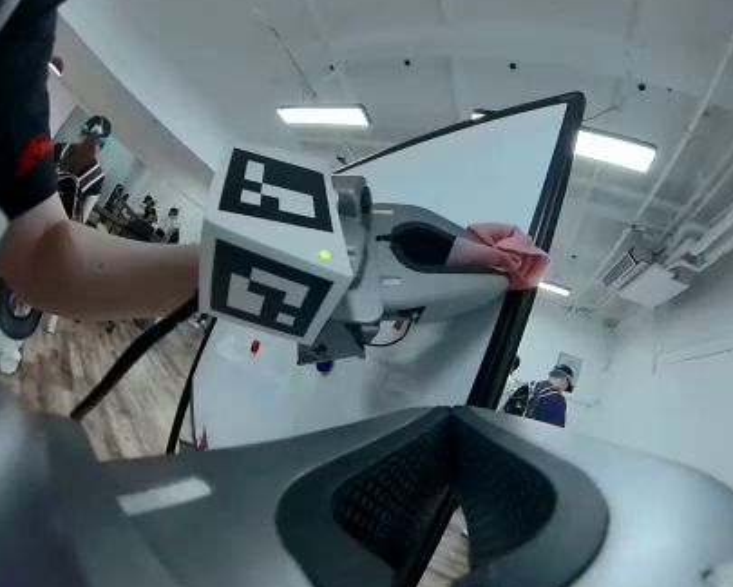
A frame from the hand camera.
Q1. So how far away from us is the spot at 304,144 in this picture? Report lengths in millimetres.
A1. It's roughly 5035 millimetres from the lens.

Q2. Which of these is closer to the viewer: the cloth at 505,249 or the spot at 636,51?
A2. The cloth at 505,249 is closest.

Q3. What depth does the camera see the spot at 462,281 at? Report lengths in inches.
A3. About 7.1 inches.

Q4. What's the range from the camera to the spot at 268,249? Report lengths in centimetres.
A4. The depth is 11.2 centimetres.

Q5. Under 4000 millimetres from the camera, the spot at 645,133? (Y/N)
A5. Y

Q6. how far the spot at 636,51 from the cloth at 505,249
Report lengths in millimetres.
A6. I'd say 2762 millimetres.

